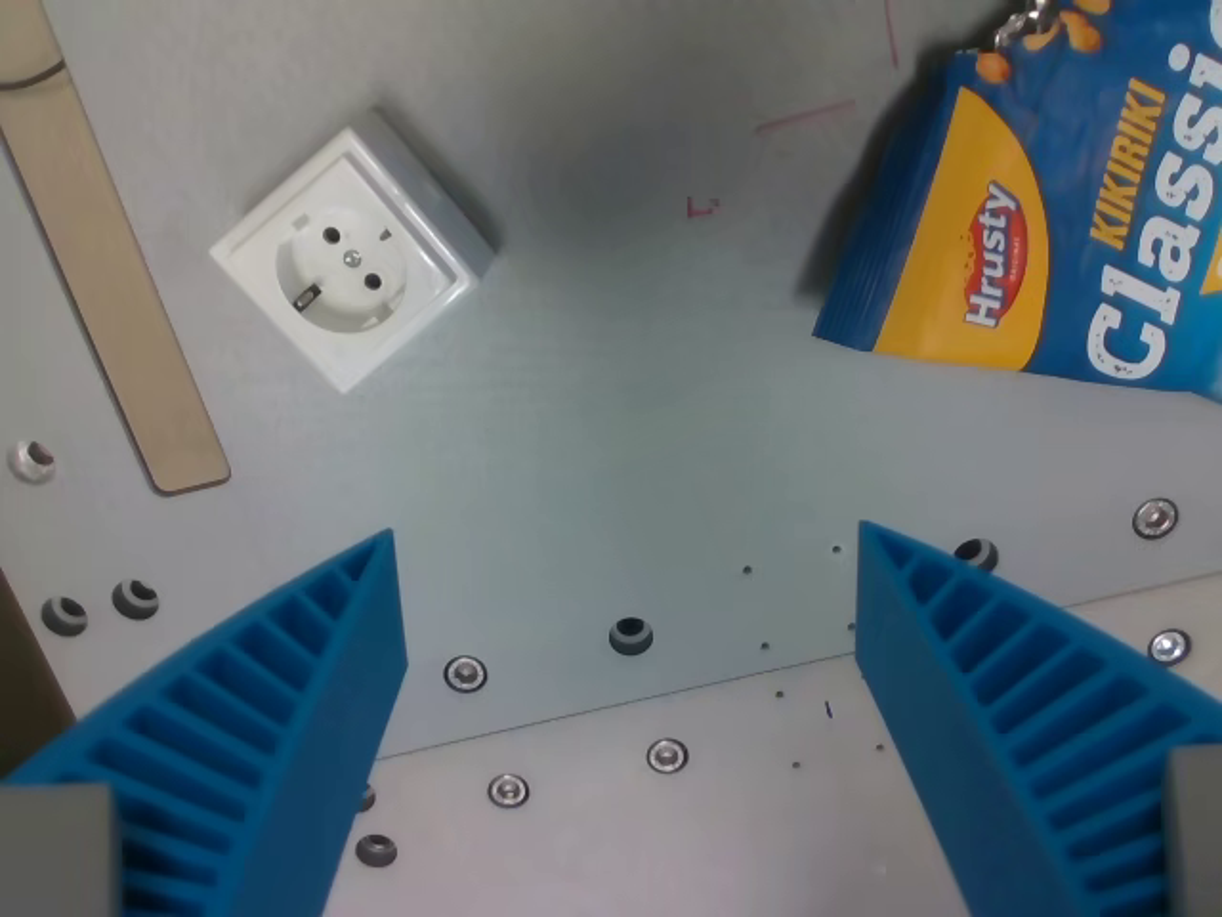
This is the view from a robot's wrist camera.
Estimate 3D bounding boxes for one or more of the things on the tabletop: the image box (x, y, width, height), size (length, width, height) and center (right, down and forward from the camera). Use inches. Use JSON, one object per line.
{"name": "white power socket", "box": [212, 113, 281, 279], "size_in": [2.5, 2.4, 2.0], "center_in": [-3.3, -2.8, 15.3]}

